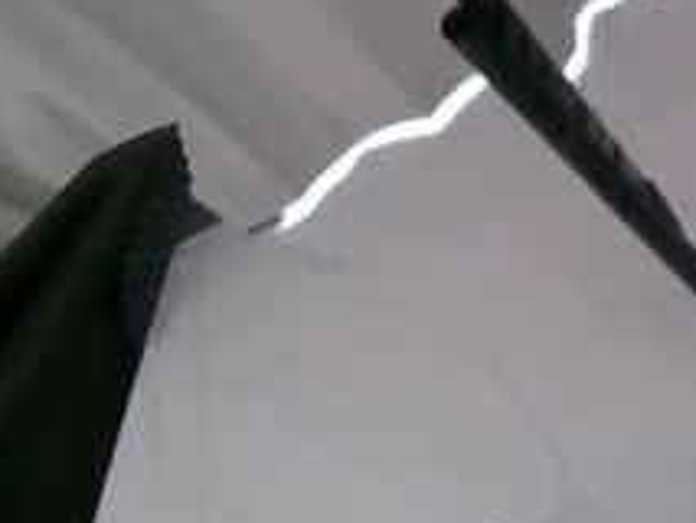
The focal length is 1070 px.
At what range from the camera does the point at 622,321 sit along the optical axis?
1.298 metres

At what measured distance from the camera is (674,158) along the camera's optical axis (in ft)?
4.464

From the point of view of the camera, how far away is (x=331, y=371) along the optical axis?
5.081ft

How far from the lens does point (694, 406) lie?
1.189 m

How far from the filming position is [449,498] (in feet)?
4.382

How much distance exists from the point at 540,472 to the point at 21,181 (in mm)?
881

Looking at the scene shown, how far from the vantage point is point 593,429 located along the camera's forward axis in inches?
49.40

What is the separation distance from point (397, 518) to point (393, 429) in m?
0.119

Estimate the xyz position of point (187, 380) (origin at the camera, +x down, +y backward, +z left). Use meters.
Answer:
(0.182, -1.715, 0.236)

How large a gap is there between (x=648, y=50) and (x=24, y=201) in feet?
3.097

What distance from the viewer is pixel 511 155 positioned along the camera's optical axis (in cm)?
153.0

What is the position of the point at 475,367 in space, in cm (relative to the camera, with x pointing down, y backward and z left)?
(13.9, -140.1, -17.3)

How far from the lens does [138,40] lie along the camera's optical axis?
1462mm

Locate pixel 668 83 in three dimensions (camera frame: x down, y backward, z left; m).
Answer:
(-0.245, -1.416, -0.446)

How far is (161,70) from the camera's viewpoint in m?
1.507
